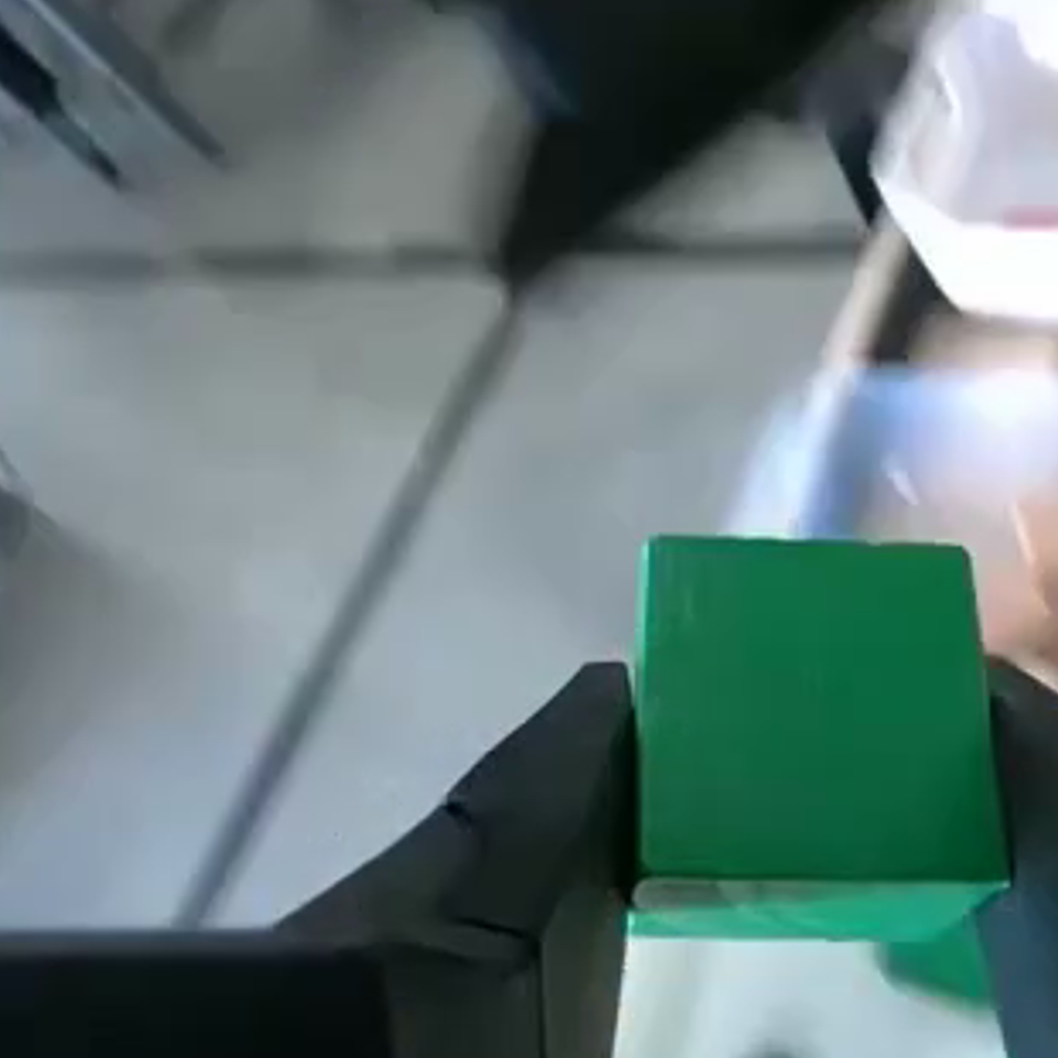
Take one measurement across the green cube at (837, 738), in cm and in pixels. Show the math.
Physical span ≈ 2.9 cm
Opposite edges: (639, 738), (991, 738)
Apparent span = 991 - 639 = 352 px
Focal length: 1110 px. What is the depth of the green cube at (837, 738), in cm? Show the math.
Depth = focal length · physical span / apparent span = 1110 · 2.9 / 352 = 9.1 cm
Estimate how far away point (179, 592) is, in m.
2.33
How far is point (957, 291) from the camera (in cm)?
52.3
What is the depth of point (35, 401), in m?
3.15
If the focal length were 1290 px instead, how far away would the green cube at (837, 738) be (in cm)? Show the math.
Depth = focal length · physical span / apparent span = 1290 · 2.9 / 352 = 10.6 cm
